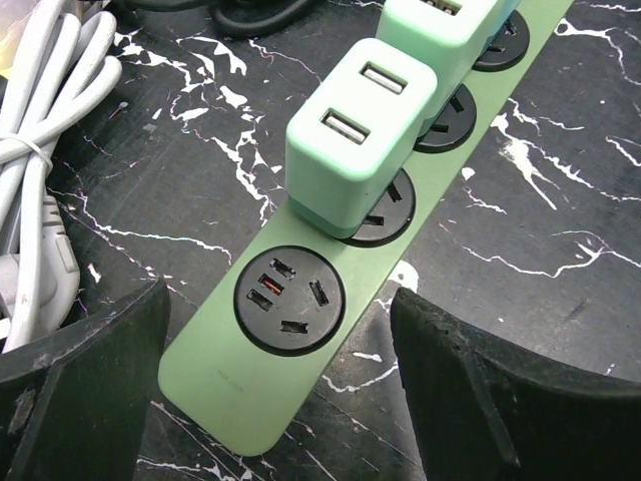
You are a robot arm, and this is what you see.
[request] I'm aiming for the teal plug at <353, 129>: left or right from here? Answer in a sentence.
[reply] The teal plug at <353, 129> lies to the gripper's right.
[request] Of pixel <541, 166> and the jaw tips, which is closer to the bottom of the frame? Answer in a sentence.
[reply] The jaw tips are nearer the bottom of the frame than pixel <541, 166>.
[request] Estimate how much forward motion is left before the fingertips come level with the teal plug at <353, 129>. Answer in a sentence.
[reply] The approach depth from the fingertips to the teal plug at <353, 129> is about 0.9 cm.
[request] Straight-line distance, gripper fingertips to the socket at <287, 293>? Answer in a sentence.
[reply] Right now, the socket at <287, 293> is 0.8 cm from the gripper tips.
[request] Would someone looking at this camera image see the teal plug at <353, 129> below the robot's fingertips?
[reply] No.
